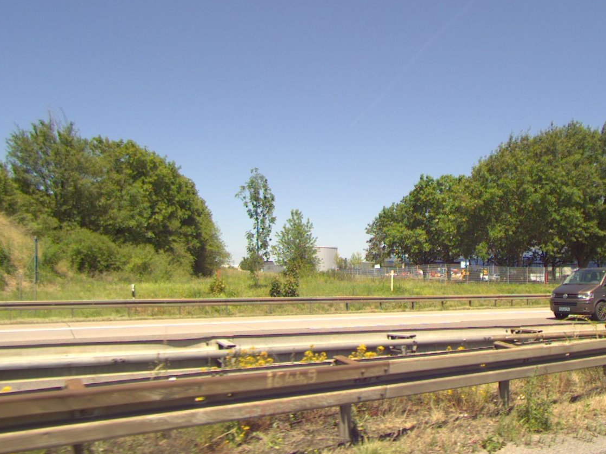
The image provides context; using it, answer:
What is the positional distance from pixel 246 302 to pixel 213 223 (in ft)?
177

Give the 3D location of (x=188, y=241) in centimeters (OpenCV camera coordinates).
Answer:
(-1376, 176, 6587)

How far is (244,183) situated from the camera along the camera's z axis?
3181 centimetres

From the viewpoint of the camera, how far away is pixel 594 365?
6.27 meters

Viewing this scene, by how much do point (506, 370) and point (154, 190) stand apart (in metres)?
47.0

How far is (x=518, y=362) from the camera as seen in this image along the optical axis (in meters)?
4.93

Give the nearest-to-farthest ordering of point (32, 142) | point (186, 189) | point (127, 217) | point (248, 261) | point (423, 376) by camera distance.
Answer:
point (423, 376) < point (248, 261) < point (32, 142) < point (127, 217) < point (186, 189)

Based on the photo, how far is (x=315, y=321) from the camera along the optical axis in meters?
17.3

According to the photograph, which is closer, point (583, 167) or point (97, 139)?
point (97, 139)

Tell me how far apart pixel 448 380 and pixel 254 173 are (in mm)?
27935

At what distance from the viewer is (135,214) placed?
42331 millimetres

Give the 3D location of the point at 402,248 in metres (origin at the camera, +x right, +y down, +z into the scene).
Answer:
(14.65, 2.96, 77.22)

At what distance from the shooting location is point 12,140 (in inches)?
1476

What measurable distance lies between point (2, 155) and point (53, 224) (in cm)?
568

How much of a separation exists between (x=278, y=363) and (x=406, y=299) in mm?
27829

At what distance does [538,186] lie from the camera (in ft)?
163

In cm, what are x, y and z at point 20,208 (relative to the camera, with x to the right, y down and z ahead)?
(-1747, -104, 3483)

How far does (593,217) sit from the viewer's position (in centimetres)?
5120

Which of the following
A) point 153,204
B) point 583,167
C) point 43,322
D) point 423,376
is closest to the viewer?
point 423,376

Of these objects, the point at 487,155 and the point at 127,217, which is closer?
the point at 127,217

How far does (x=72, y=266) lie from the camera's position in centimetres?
3256

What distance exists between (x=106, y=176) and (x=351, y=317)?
27664mm

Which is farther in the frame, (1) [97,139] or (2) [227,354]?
(1) [97,139]
